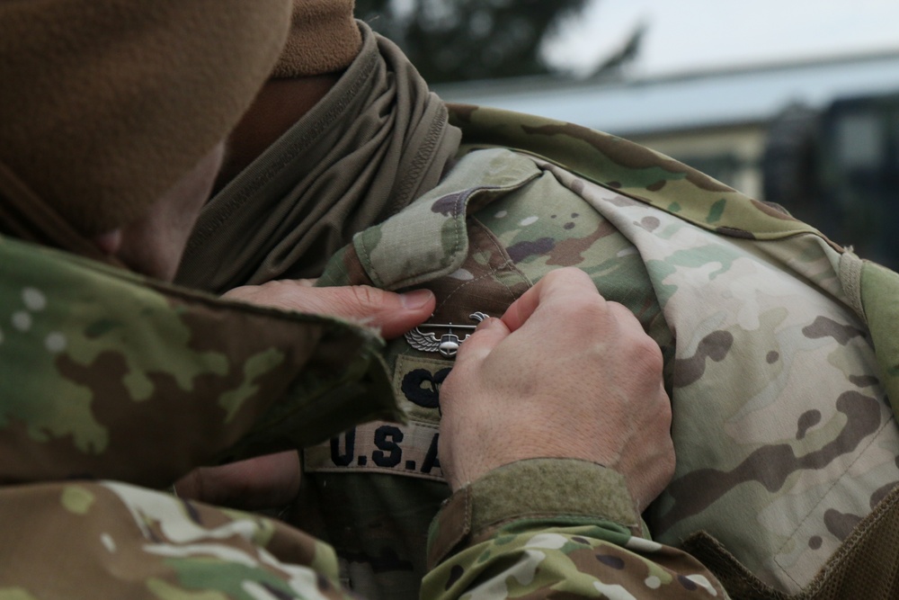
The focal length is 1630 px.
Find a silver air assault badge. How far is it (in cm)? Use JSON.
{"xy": [444, 340], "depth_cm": 63.5}
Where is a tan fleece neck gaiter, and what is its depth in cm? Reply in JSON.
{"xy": [327, 176], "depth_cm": 66.8}
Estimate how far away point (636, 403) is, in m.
0.599
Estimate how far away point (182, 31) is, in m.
0.492
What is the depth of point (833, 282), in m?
0.650
